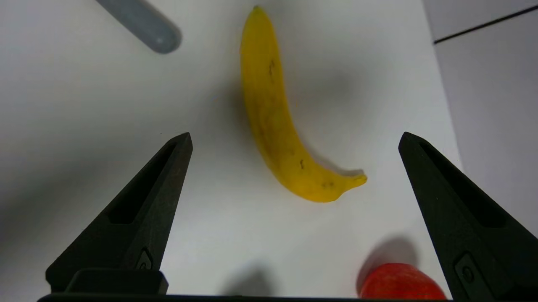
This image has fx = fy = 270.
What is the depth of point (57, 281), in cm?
6.3
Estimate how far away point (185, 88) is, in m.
0.248
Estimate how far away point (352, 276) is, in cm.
32.8
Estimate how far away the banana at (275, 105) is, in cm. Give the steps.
Actual span ≈ 17.5 cm
Endpoints: (240, 47), (334, 200)
Apparent span = √((334 - 240)² + (200 - 47)²) = 180 px
Distance from the camera = focal length · actual span / apparent span = 270 · 17.5 / 180 = 26.2 cm
